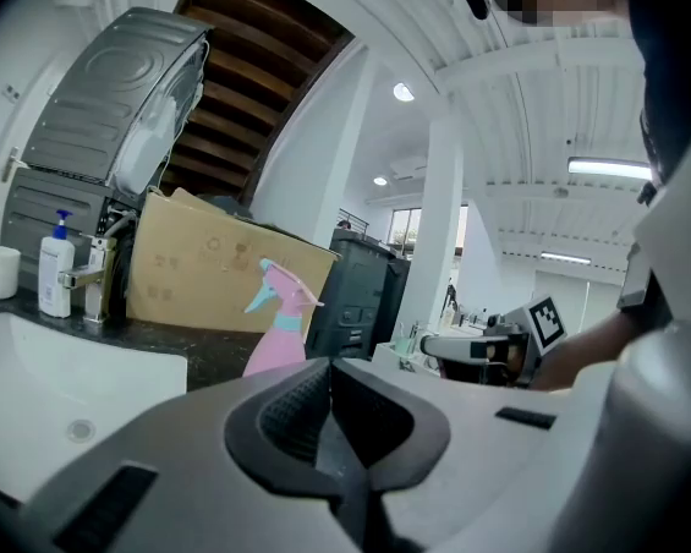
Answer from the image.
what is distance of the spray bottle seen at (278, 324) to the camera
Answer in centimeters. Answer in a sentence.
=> The photo places the spray bottle seen at (278, 324) at a depth of 19.1 cm.
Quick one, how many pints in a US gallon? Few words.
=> 8 pints
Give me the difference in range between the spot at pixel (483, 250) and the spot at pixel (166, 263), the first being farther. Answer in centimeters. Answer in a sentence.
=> Along the optical axis, the spot at pixel (483, 250) is offset behind the spot at pixel (166, 263) by 458.8 cm.
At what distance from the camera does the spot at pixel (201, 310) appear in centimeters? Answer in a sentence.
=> The spot at pixel (201, 310) appears at a camera distance of 36.4 cm.
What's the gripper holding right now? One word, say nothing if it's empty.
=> nothing
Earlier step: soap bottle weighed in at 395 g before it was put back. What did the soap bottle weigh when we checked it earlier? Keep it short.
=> 395 g
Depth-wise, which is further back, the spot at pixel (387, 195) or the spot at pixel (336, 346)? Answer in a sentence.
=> Between the spot at pixel (387, 195) and the spot at pixel (336, 346), the object deeper in the scene is the spot at pixel (387, 195).
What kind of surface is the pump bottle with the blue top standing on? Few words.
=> dark countertop by a sink
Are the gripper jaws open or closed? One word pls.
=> closed
